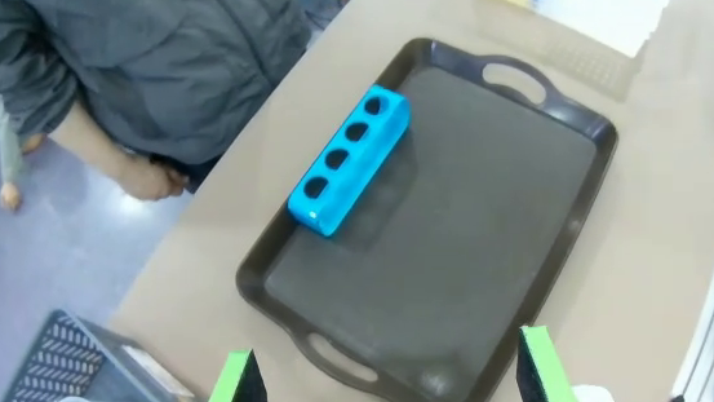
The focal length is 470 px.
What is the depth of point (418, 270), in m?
0.481
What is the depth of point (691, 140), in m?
0.477
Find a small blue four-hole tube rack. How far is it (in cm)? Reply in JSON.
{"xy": [349, 159], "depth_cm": 47.8}
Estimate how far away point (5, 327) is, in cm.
161.0
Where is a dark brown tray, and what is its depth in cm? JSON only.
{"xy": [484, 228], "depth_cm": 48.5}
